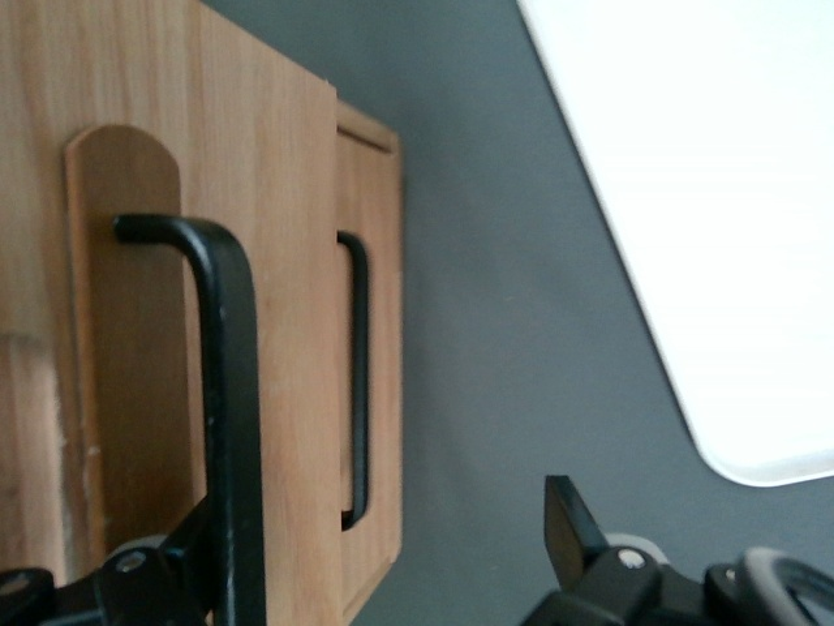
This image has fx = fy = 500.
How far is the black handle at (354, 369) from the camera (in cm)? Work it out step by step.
True size ~ 16.5 cm
Opposite edges: (353, 233), (357, 522)
Size in pixels = sqrt((357 - 353)**2 + (522 - 233)**2) = 289 px
Distance from the camera = focal length * true size / size in pixels = 500 * 16.5 / 289 = 28.5 cm
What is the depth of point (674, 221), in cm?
32.8
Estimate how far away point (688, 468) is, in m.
0.343
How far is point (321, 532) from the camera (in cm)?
20.7
